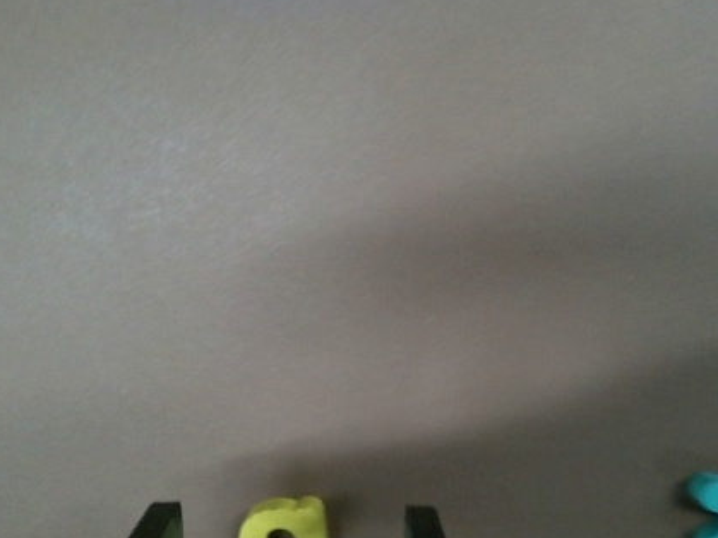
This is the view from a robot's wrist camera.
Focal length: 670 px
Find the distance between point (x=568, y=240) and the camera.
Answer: 17.9 centimetres
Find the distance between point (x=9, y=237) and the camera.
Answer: 19.1 centimetres
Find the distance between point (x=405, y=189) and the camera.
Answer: 18.1 centimetres
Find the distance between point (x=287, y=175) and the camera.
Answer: 18.3 centimetres
